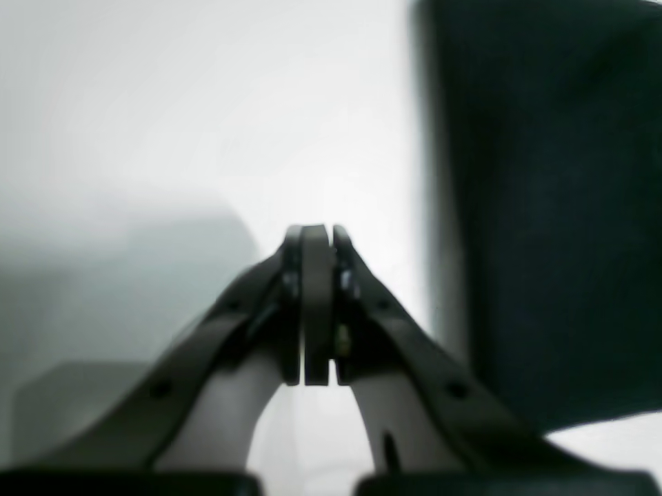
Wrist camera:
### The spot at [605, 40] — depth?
18.7 cm.

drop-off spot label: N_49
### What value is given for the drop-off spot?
The drop-off spot is N_49.

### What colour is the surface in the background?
It is a pale white or light grey.

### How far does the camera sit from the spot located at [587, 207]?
18.3 cm.

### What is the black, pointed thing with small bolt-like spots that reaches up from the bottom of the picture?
It looks like the gripper that the camera is mounted with.

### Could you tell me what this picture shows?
A black gripper points over a pale surface with soft grey shadows, and a blurry, very dark item lies on the right.

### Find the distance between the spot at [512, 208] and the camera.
17.8 cm.

